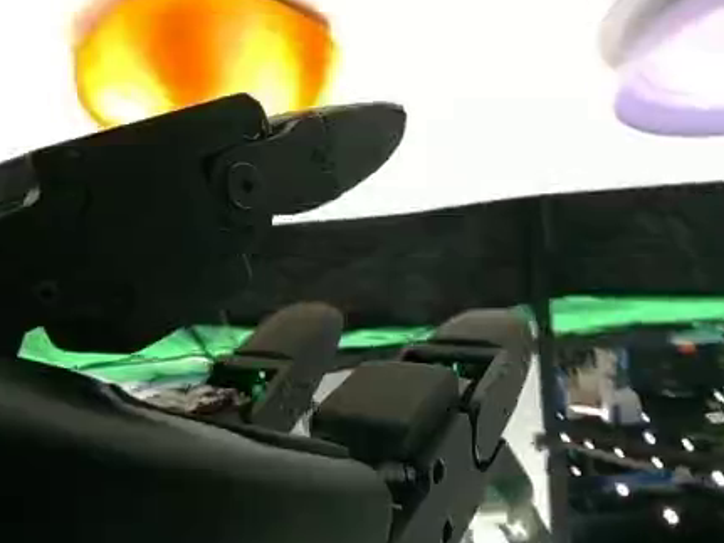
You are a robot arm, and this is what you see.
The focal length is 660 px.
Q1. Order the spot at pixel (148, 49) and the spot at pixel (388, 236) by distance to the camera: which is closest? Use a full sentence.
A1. Weighing the spot at pixel (148, 49) against the spot at pixel (388, 236) for camera distance, the nearer is the spot at pixel (148, 49).

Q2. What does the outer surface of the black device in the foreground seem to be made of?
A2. It seems to be made of hard plastic or coated metal.

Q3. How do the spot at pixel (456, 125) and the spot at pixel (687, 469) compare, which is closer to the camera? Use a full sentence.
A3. Looking at the spot at pixel (456, 125) and the spot at pixel (687, 469), what sits nearer the lens is the spot at pixel (456, 125).

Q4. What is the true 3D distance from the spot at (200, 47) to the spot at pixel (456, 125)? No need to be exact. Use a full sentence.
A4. The spot at (200, 47) and the spot at pixel (456, 125) are 0.17 metres apart.

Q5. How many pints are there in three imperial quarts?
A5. Six pints

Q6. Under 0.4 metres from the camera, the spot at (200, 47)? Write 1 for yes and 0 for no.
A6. 1

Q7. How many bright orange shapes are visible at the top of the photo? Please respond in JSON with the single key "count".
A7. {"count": 1}

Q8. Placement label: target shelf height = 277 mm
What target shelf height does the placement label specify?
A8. 277 mm

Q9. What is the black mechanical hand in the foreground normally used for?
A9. Gripping and handling objects

